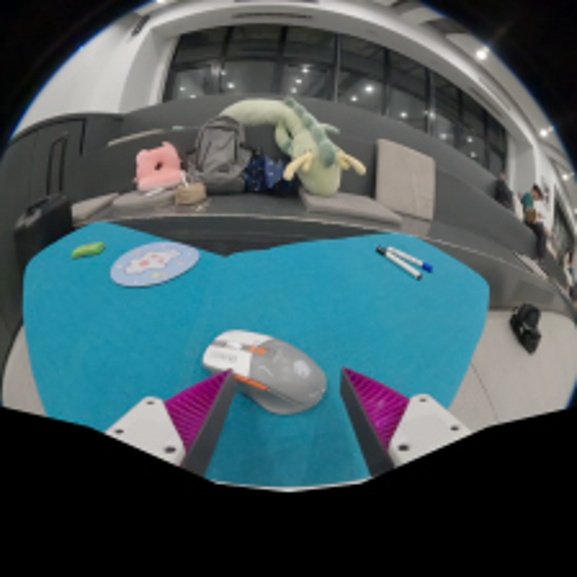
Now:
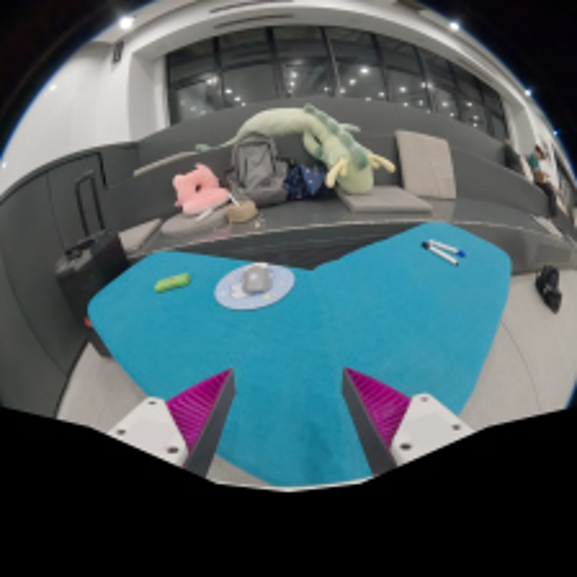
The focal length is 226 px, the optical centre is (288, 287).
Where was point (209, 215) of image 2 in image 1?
[159, 193]
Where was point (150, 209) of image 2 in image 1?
[113, 183]
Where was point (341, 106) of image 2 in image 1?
[329, 110]
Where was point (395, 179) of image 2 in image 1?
[367, 187]
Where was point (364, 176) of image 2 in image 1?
[329, 175]
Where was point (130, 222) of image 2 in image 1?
[92, 193]
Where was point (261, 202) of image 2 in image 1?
[214, 188]
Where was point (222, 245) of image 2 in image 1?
[157, 224]
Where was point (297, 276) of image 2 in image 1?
[201, 260]
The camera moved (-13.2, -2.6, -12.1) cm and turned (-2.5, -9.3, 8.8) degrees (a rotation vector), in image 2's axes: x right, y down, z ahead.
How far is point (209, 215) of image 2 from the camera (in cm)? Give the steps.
Match in image 1: (159, 193)
Lens distortion: too large to triangulate
Depth by eye ≈ 107.2 cm
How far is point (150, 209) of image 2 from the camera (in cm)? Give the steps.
Match in image 1: (113, 183)
Lens distortion: too large to triangulate
Depth by eye ≈ 129.8 cm
